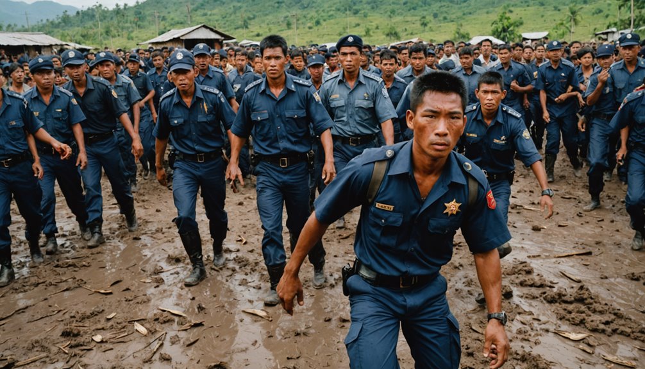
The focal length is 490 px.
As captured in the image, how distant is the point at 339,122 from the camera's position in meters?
6.08

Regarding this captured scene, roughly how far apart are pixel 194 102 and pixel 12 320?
2801 mm

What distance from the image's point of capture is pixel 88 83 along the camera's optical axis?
6773mm

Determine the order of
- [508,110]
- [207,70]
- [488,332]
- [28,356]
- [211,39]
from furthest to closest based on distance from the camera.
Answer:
[211,39] → [207,70] → [508,110] → [28,356] → [488,332]

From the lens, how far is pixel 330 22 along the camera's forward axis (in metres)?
76.8

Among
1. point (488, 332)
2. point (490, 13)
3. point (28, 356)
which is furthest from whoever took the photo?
point (490, 13)

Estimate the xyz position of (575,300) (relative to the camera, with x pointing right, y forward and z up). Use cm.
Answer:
(246, 474, -113)

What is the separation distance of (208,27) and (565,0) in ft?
213

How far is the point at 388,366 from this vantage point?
2.37 meters

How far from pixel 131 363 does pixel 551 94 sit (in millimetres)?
8529

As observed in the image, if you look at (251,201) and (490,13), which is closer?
(251,201)

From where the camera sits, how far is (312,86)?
4.96m

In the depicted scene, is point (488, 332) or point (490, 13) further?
point (490, 13)

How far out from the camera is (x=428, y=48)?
34.7ft

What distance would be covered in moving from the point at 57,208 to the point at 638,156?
874 centimetres

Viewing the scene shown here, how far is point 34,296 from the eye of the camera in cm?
522

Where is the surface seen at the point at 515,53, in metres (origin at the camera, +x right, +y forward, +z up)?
(4.36, 11.01, 2.95)

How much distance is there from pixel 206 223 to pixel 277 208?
2879mm

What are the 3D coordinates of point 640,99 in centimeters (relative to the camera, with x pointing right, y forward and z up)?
(381, 585, 102)

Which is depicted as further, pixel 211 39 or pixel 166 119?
pixel 211 39

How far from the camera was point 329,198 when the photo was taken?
8.44 feet

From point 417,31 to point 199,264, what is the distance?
67.4 metres

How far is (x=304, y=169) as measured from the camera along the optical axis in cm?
496
